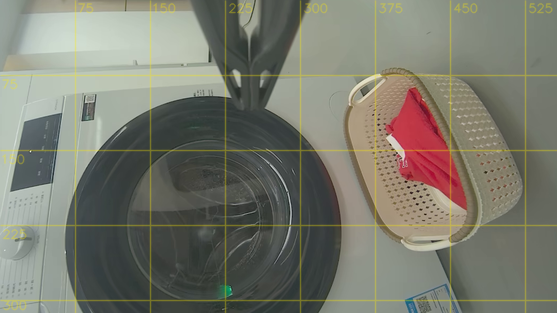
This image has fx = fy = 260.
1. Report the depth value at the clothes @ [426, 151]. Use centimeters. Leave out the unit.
45.0
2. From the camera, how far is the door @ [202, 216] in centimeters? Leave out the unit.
50.9
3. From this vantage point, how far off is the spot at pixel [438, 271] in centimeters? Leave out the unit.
52.5
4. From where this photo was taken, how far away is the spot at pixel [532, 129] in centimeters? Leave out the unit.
36.9
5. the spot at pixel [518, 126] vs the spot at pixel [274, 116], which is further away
spot at pixel [274, 116]
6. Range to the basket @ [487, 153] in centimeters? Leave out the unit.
36.4
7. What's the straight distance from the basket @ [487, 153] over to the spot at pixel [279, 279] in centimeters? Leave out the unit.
36.3
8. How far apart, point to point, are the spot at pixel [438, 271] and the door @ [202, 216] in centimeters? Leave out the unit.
46.2
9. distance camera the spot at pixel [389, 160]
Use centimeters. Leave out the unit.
55.7
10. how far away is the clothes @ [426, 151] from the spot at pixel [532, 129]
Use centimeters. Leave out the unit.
13.5
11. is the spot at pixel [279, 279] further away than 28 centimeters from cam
Yes
